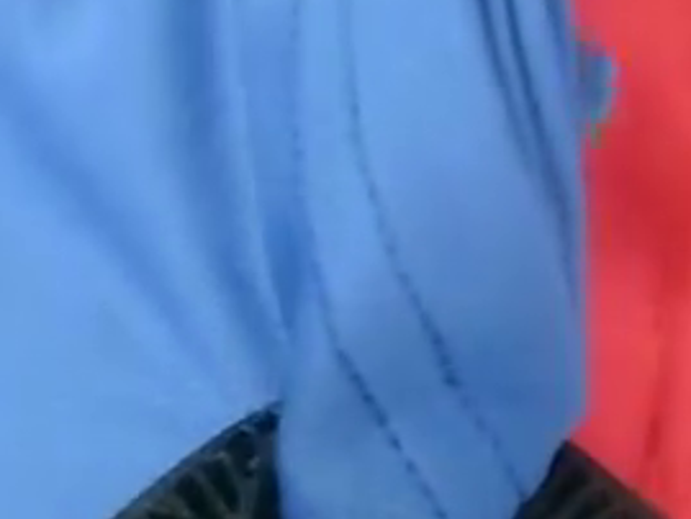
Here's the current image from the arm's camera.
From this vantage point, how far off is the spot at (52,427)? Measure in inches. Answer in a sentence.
It's about 7 inches away.
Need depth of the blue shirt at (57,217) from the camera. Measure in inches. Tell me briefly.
Looks like 7 inches.
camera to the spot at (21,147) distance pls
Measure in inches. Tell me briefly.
Around 7 inches.
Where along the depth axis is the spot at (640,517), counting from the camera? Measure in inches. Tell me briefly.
4 inches from the camera.
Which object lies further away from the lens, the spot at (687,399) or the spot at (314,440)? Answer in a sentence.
That would be the spot at (687,399).
